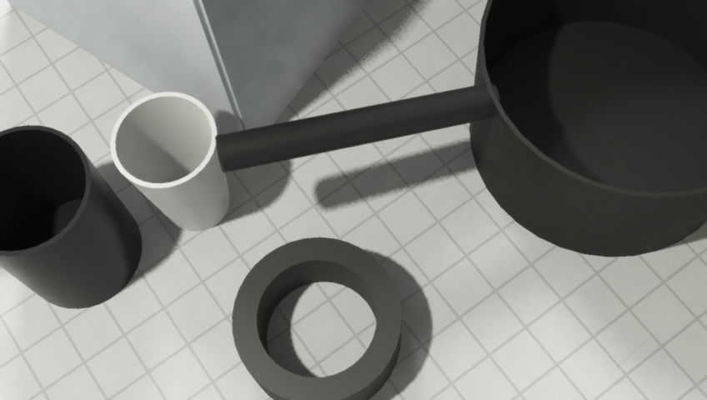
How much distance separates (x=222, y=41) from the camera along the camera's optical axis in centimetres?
52.5

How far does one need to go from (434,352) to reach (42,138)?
28.9cm

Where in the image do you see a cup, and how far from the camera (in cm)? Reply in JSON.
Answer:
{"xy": [171, 153], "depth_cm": 61.3}

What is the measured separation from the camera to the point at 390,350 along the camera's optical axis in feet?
1.783

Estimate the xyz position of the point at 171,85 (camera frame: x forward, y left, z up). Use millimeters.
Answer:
(633, 131, 83)

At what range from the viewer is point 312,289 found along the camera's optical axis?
611 millimetres

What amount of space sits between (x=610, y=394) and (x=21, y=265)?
380 millimetres

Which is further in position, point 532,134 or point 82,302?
point 532,134

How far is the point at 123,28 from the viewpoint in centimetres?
59.1

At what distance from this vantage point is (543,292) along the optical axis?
0.603m

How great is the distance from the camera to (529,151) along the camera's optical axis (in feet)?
1.709

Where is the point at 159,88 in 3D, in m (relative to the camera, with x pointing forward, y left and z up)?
(0.657, 0.145, 0.083)

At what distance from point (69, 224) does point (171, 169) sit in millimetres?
124

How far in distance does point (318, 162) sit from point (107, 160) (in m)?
0.158

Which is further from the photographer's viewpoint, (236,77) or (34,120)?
(34,120)

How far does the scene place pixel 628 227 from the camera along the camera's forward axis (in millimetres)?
553

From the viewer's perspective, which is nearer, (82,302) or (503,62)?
(82,302)

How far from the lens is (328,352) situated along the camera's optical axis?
0.593 m
